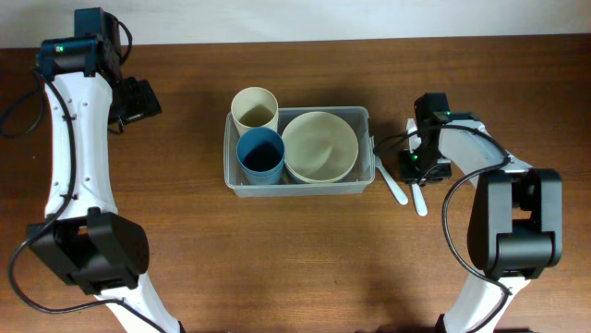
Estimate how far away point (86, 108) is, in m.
0.50
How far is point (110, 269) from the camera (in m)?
0.50
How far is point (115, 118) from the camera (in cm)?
68.7
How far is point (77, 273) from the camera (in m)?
0.50
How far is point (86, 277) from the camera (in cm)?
50.4
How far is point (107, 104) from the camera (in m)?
0.54
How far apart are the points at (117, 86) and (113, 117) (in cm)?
9.4
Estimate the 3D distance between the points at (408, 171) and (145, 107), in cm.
52.0
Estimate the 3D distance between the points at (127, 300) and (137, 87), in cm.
34.9
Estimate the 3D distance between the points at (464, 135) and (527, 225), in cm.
16.9
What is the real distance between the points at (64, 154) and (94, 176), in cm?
4.3
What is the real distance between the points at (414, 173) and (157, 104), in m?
0.52
